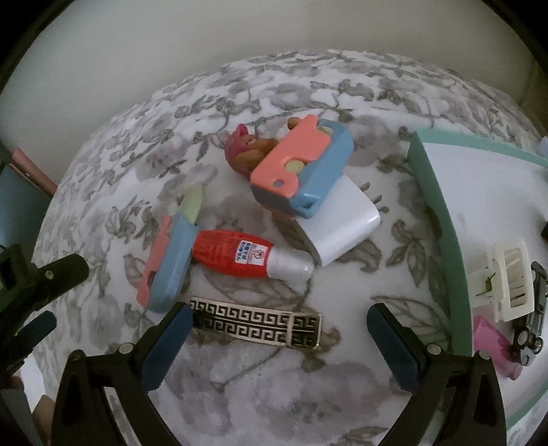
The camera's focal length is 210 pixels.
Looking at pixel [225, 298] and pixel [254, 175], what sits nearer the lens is pixel [254, 175].
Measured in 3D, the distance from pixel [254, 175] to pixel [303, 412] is 13.6 cm.
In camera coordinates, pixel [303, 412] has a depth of 9.4 cm.
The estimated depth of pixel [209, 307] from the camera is 12.7 cm.
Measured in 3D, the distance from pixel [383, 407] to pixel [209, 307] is 12.8 cm.
